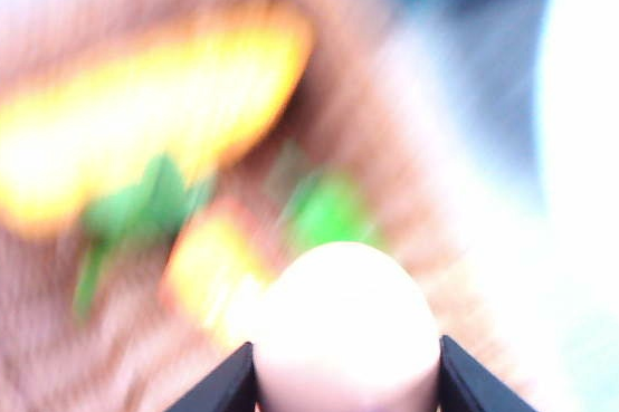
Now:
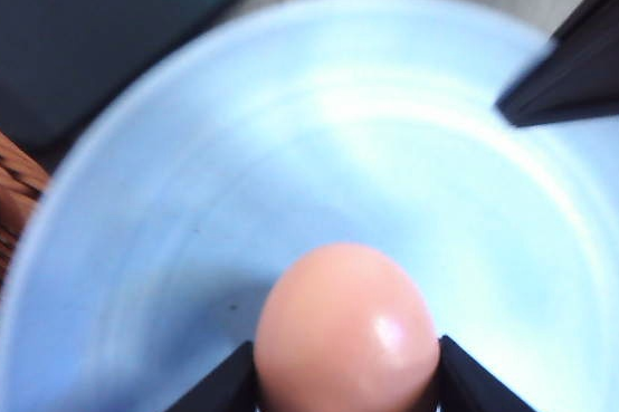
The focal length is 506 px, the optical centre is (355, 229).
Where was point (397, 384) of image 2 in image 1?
moved
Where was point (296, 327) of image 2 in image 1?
moved
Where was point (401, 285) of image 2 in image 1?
moved
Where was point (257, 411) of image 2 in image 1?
on the gripper
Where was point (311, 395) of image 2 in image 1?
moved
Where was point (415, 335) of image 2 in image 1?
moved
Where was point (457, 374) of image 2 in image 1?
on the gripper
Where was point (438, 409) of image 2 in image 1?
on the gripper
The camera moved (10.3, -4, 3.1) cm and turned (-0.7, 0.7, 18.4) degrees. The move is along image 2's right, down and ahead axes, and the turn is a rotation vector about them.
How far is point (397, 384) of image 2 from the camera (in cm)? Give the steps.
Same point in image 1: it moved, so can't triangulate
Depth by eye ≈ 9.5 cm
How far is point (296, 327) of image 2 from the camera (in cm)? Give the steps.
Same point in image 1: it moved, so can't triangulate
Depth by eye ≈ 9.9 cm
